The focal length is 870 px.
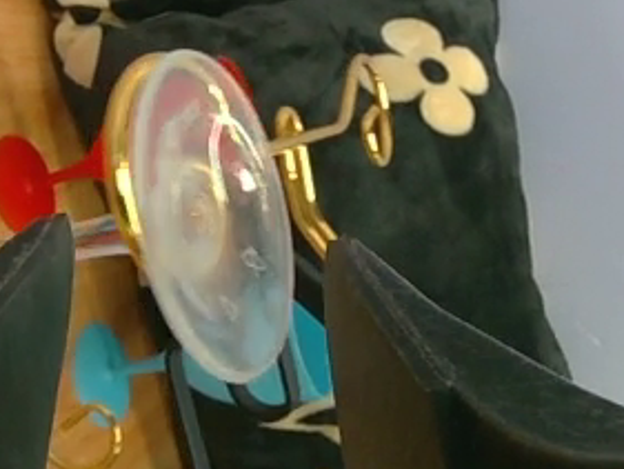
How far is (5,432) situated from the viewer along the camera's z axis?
0.100 m

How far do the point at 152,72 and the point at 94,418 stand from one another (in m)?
0.492

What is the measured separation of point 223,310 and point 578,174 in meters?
0.742

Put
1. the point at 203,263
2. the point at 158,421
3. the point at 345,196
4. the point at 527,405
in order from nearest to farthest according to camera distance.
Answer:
the point at 527,405, the point at 203,263, the point at 345,196, the point at 158,421

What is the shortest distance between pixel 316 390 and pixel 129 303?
0.187m

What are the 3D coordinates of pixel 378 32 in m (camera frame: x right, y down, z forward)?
(0.051, -0.157, 0.674)

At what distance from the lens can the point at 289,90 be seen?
630mm

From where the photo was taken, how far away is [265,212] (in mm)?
192

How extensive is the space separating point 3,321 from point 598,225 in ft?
2.715

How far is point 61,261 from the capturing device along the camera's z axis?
0.433 feet

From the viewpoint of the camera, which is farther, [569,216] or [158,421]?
[569,216]

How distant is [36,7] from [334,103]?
246mm

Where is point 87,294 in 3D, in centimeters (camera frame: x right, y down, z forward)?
(-16.7, 4.5, 63.7)

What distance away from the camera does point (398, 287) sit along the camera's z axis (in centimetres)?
11.5

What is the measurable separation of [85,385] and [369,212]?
9.29 inches

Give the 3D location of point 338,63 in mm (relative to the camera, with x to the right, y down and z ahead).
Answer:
(19, -128, 647)

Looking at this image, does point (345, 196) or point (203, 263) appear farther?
point (345, 196)

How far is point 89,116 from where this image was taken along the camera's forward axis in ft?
2.142

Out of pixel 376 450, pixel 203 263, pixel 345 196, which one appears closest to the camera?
pixel 376 450

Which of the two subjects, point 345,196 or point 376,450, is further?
point 345,196

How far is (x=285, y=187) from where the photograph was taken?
0.269 meters

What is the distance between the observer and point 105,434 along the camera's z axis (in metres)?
0.622

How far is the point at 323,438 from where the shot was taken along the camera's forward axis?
65.5 centimetres
